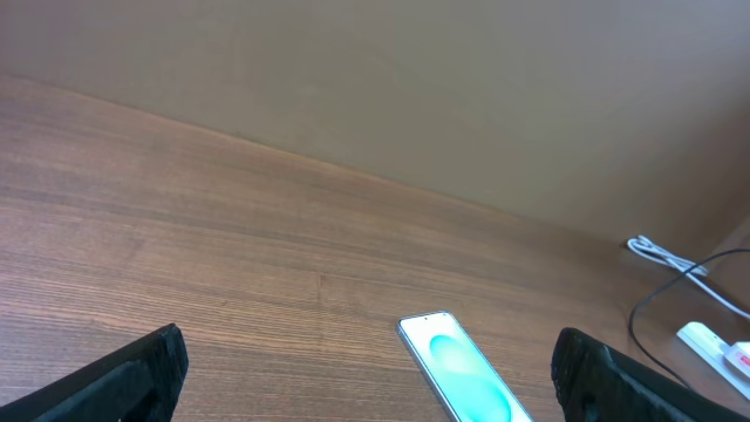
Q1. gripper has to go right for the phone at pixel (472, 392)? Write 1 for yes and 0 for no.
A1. 1

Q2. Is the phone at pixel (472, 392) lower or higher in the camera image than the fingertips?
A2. Lower

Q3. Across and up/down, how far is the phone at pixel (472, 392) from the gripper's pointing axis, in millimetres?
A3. Right 83 millimetres; down 206 millimetres

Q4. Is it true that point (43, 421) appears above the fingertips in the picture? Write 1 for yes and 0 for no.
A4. 0

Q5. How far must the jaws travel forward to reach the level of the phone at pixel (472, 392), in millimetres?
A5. Around 150 millimetres

